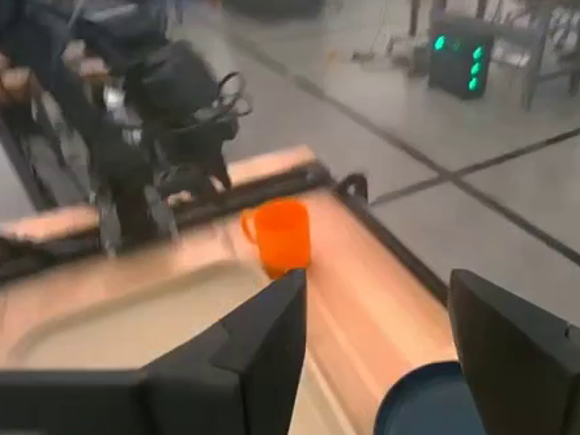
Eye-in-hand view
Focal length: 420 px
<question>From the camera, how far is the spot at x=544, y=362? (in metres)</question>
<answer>0.06</answer>
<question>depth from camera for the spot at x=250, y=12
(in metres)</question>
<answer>5.50</answer>
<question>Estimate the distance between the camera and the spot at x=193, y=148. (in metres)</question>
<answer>0.58</answer>
